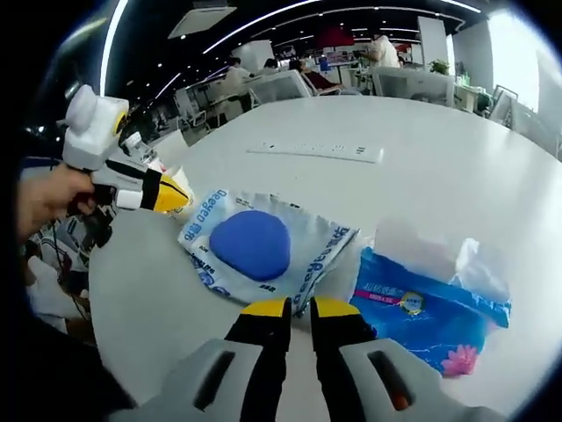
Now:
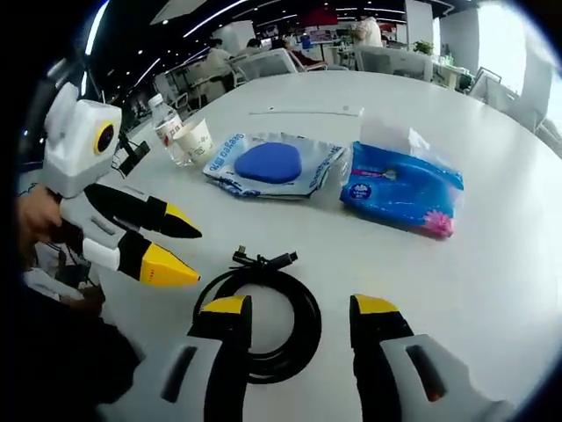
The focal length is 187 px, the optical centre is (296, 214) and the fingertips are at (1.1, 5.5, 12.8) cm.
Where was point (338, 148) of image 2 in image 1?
[344, 230]
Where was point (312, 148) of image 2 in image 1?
[306, 227]
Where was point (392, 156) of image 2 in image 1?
[418, 280]
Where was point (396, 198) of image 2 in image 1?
[414, 338]
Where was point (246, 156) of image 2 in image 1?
[224, 226]
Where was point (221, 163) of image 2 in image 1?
[198, 230]
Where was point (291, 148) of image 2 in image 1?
[279, 223]
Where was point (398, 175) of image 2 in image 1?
[423, 303]
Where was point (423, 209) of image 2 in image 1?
[446, 350]
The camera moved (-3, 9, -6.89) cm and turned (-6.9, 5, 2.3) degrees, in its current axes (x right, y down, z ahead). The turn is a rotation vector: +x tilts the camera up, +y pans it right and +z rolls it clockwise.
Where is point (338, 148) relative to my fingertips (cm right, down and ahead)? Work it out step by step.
In image 1: (344, 230)
Lens distortion: too large to triangulate
Depth ≈ 25.6 cm
Right of the camera ≈ 6.1 cm
Down from the camera ≈ -9.8 cm
From the fingertips = (right, down, depth) − fingertips = (6.1, -9.8, 25.6) − (1.1, 5.5, 12.8) = (5.0, -15.3, 12.8) cm
Between the fingers? no
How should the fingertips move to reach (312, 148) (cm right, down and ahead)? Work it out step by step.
In image 1: (306, 227)
Lens distortion: small
Without the rotation = (306, 227) rotated by (6.9, -5, -2.3) degrees = (290, 204)
Parallax in y = 204 − 148 = 56 px
Pixels from centre = 204 − 214 = -10 px
Depth = (focal length × move down − pixels from centre × move ahead) / parallax = (187 × 9 − (-10) × (-6.89)) / 56 = (1683 − 68.9) / 56 = 1614.1 / 56 = 28.8 cm
Right of the camera ≈ 2.5 cm
Down from the camera ≈ -10.8 cm
From the fingertips = (right, down, depth) − fingertips = (2.5, -10.8, 28.8) − (1.1, 5.5, 12.8) = (1.4, -16.3, 16.0) cm
Between the fingers? no
